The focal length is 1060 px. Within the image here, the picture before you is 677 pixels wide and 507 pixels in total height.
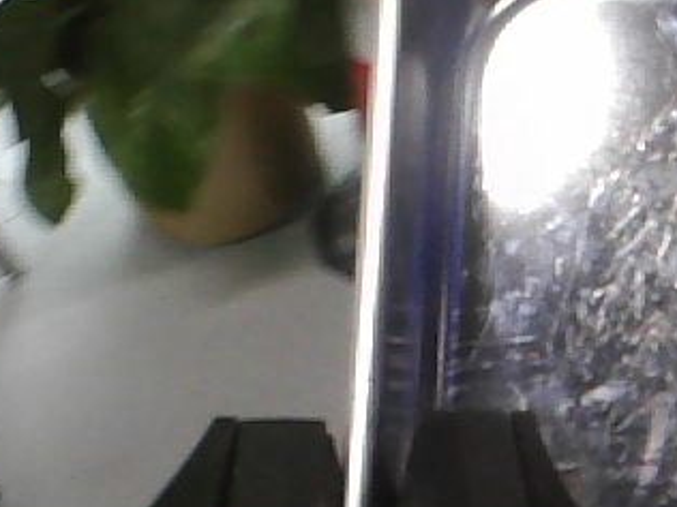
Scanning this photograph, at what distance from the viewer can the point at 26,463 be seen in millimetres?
1217

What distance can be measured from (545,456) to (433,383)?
45 mm

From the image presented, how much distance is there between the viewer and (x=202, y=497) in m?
0.097

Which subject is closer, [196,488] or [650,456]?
[196,488]

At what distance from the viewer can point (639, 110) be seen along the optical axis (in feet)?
0.510

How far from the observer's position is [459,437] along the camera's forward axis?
105 mm

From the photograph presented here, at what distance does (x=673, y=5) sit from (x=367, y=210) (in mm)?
60

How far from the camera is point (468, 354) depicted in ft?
0.472

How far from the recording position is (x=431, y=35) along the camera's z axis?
0.163 metres

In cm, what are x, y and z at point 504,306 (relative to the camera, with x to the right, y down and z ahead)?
(2.3, 0.7, 15.0)

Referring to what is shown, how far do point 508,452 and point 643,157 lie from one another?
0.218 feet

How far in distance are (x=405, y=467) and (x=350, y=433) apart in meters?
0.014

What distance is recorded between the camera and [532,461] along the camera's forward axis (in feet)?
0.334

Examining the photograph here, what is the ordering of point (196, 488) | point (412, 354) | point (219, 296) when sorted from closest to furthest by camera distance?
point (196, 488) < point (412, 354) < point (219, 296)

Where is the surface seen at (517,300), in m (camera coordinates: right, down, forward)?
(0.026, 0.007, 0.152)

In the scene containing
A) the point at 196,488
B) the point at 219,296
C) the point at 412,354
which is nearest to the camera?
the point at 196,488

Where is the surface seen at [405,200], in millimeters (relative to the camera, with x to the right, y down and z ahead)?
(10, -8, 156)

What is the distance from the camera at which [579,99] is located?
0.515ft

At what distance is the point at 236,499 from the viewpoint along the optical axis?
0.324 feet

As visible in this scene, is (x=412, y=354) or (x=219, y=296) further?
(x=219, y=296)

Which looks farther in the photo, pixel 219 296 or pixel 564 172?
pixel 219 296
